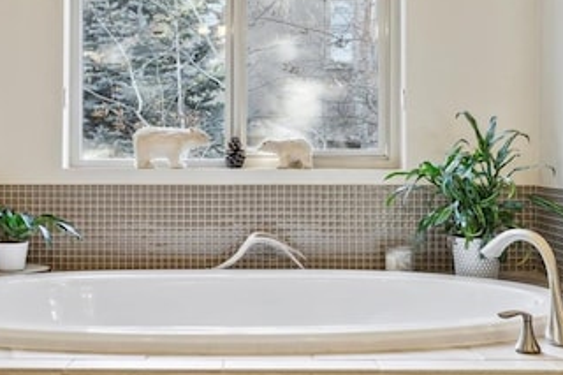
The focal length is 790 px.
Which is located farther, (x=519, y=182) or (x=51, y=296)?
(x=519, y=182)

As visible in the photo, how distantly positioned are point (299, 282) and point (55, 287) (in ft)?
2.39

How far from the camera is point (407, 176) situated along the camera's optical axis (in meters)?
2.63

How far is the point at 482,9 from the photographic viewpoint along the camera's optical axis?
106 inches

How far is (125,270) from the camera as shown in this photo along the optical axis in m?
2.53

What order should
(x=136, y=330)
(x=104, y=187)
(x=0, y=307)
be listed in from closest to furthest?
1. (x=136, y=330)
2. (x=0, y=307)
3. (x=104, y=187)

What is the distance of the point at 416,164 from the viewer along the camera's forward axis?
2701 millimetres

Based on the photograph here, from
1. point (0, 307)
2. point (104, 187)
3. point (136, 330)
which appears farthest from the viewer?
point (104, 187)

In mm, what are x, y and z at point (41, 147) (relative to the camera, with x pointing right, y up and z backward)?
(-815, 137, -2632)

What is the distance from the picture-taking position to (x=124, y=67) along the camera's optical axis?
2771 mm

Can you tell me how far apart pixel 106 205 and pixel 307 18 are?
96 cm

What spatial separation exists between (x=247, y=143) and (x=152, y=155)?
14.0 inches

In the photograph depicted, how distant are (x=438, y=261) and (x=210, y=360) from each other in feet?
4.53

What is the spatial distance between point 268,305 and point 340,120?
759 millimetres

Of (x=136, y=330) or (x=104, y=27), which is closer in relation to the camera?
(x=136, y=330)

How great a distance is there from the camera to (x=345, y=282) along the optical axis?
7.90 feet

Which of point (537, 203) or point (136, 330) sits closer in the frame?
point (136, 330)

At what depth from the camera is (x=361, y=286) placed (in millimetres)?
2403

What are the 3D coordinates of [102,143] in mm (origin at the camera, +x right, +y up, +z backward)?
(-636, 157, -2776)

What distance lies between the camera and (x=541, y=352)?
1574 millimetres

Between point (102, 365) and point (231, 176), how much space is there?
1262 millimetres

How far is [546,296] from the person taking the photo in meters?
2.03

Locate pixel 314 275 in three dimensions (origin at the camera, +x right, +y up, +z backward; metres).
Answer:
(0.10, -0.27, -2.42)
